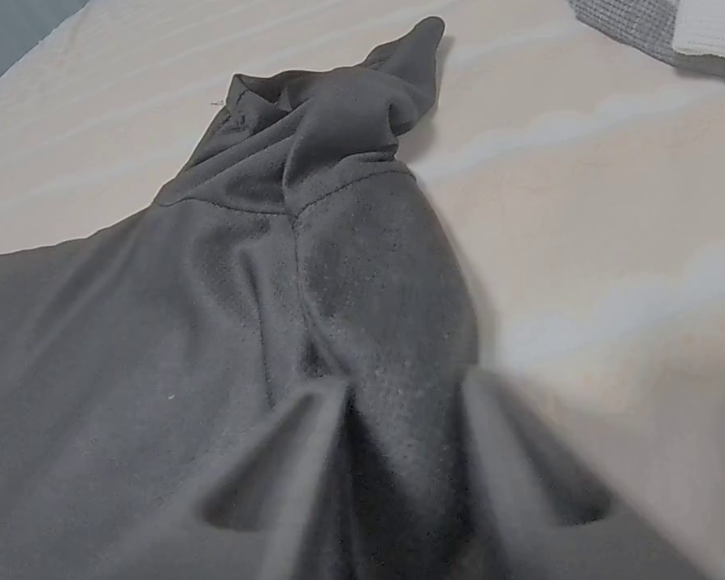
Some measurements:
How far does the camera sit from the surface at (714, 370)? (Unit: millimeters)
About 91 millimeters
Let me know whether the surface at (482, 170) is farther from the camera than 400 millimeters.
No
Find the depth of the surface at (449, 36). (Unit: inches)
About 7.9 inches
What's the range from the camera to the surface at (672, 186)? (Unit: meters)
About 0.116 meters
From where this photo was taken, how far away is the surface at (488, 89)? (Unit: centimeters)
About 16.8 centimeters
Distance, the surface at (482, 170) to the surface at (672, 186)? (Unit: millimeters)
About 68 millimeters
